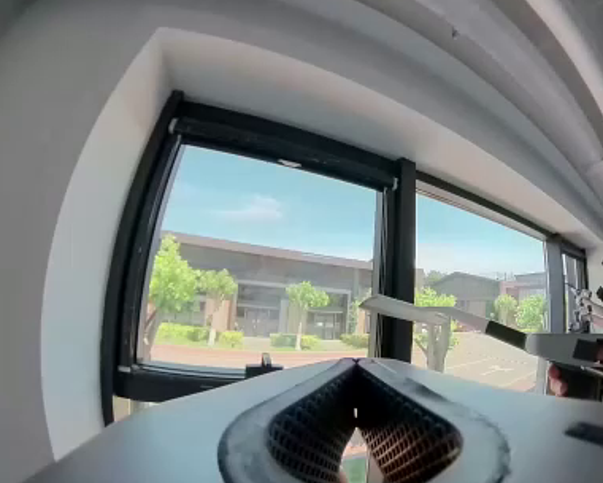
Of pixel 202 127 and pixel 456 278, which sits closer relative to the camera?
pixel 202 127

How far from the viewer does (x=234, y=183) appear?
868 mm

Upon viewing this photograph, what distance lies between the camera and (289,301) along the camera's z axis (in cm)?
84.3

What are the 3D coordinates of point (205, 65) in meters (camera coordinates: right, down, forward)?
(-0.308, -0.517, 0.628)

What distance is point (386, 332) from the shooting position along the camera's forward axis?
0.796 m

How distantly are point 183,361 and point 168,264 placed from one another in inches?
12.34

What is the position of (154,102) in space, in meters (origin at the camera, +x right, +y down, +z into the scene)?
(-0.467, -0.417, 0.654)

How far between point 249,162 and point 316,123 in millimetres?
287

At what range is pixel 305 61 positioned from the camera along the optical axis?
57.5 centimetres

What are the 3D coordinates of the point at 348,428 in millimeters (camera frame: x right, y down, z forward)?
(18, 88, 95)

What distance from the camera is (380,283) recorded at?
85.3cm

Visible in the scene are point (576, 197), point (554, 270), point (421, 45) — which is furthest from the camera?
point (554, 270)

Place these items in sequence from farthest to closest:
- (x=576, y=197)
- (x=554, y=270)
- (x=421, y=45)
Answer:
(x=554, y=270), (x=576, y=197), (x=421, y=45)

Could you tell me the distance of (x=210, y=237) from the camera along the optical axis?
81.8 centimetres

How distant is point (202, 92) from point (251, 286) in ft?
2.237

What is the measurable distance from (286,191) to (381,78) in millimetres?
514

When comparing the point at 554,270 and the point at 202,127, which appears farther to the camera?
the point at 554,270

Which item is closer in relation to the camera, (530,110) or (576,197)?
(530,110)

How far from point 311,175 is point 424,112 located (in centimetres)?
48.3

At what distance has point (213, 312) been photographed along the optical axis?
77.9 cm

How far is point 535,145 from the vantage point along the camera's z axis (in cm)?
84.7

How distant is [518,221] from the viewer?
116.8 cm

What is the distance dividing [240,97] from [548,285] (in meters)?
2.387
